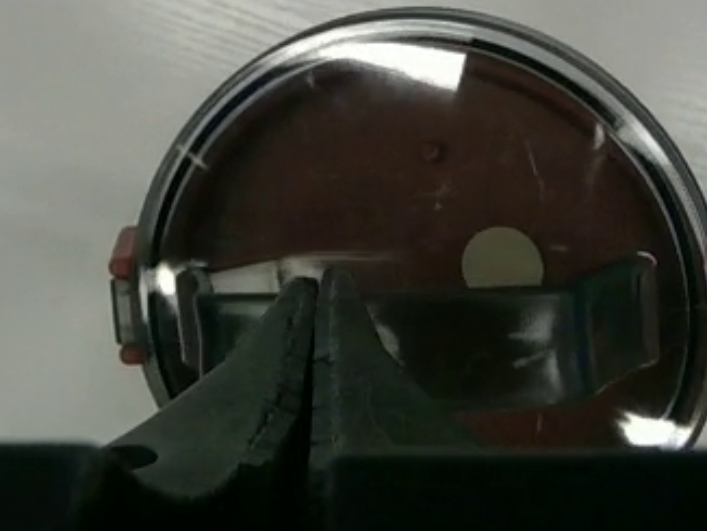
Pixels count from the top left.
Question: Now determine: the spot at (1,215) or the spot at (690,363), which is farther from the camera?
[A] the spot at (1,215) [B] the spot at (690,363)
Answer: A

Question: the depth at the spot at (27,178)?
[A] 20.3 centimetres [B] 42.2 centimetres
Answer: B

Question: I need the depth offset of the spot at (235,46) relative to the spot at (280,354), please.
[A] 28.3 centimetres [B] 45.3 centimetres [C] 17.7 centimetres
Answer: A

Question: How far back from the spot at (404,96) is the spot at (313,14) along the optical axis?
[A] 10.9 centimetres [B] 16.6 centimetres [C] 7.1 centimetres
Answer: B

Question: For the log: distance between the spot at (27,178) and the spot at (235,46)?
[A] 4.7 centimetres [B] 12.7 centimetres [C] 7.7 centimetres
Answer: B

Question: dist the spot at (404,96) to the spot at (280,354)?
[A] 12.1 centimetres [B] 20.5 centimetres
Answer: A

